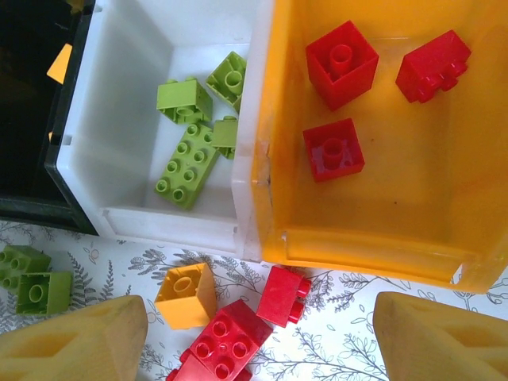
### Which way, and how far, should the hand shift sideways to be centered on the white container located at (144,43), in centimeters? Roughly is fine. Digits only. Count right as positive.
-8

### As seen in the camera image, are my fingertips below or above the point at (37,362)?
above

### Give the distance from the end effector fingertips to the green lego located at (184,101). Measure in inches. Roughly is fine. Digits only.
7

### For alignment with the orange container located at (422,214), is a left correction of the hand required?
no

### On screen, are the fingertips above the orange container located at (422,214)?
no

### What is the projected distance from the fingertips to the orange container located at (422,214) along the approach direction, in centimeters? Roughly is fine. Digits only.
10

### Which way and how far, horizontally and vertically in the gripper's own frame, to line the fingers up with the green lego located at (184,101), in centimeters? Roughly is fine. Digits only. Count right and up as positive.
[-5, 4]

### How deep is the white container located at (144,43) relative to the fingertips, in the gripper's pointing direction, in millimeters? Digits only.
188

